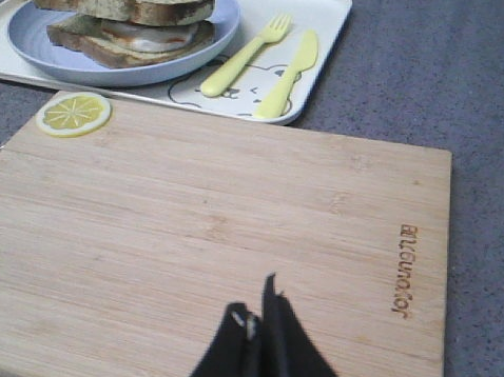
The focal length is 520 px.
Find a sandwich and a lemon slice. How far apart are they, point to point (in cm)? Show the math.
Sandwich: pixel (130, 23), depth: about 48.3 cm
Lemon slice: pixel (74, 115), depth: about 42.3 cm
Offset in the image plane: about 10.0 cm
Depth offset = 48.3 - 42.3 = 6.0 cm
Straight-line distance = sqrt(offset in the image plane^2 + depth offset^2) = sqrt(10.0^2 + 6.0^2) = 11.7 cm
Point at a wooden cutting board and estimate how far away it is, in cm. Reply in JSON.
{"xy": [80, 274], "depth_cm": 31.2}
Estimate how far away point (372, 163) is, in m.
0.376
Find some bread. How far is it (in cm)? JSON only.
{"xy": [143, 2], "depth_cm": 44.4}
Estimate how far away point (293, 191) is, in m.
0.359
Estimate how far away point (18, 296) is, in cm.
30.2
